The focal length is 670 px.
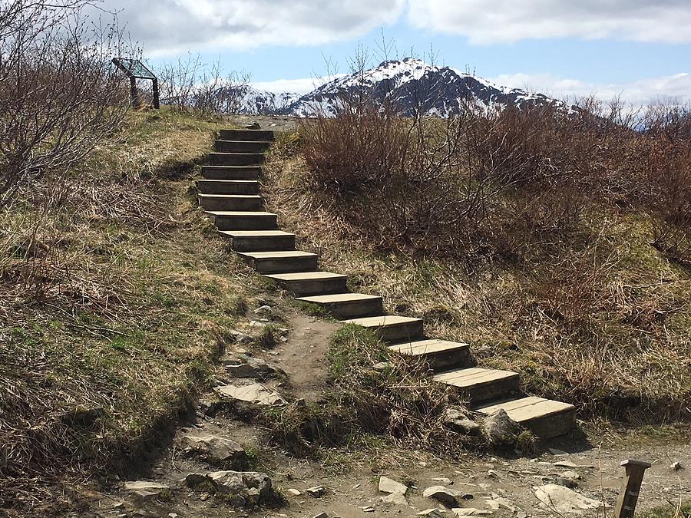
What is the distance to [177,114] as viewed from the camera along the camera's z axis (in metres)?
12.6

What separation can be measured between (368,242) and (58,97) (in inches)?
191

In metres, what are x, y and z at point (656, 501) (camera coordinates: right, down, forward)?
(2.35, 1.83, 5.09)

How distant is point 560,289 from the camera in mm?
8500

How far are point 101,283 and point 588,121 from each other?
10.5 m

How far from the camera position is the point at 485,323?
811cm

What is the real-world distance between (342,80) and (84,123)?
596cm

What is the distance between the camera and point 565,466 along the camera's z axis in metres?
5.82

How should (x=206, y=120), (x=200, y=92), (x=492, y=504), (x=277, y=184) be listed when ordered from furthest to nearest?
(x=200, y=92) > (x=206, y=120) > (x=277, y=184) > (x=492, y=504)

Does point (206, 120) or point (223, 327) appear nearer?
point (223, 327)

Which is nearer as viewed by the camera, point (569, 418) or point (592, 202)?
point (569, 418)

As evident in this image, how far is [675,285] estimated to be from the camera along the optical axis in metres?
9.24

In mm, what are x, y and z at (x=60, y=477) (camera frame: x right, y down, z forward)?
(-1744, 1338, 4121)

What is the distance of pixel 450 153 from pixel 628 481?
7.41 m

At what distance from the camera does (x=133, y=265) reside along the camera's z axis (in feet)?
24.0

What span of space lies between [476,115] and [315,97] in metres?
2.74

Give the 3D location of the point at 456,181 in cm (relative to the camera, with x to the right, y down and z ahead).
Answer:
(178, -124, 1078)

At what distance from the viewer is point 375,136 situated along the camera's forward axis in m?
10.4

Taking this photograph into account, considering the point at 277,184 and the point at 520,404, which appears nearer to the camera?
the point at 520,404

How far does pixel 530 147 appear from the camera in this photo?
11.1m

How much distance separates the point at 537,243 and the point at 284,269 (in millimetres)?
3715

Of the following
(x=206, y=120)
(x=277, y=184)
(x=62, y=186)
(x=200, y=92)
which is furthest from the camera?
(x=200, y=92)

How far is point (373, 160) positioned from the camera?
34.2ft
